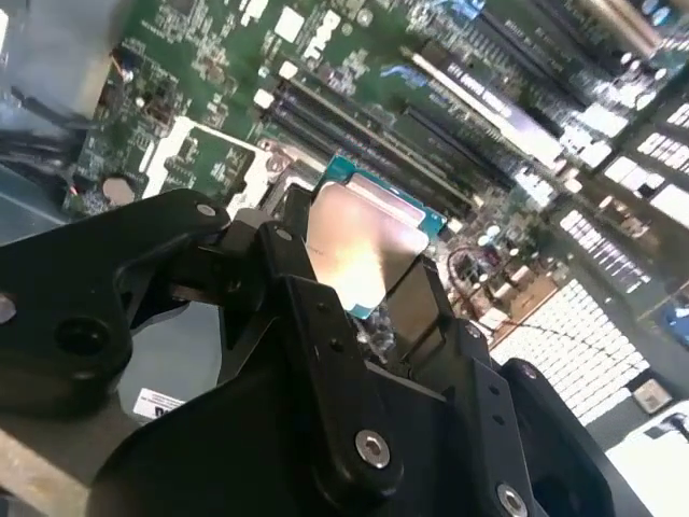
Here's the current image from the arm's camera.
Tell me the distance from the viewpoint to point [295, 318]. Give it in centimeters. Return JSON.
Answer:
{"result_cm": 8.1}
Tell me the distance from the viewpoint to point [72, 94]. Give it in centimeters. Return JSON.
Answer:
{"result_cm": 26.7}
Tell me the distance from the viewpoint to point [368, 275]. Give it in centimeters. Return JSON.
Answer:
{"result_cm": 14.9}
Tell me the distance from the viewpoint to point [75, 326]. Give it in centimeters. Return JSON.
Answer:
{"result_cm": 6.3}
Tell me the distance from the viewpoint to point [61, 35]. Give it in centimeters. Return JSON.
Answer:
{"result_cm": 25.0}
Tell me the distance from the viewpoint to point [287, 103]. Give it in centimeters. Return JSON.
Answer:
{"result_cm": 25.3}
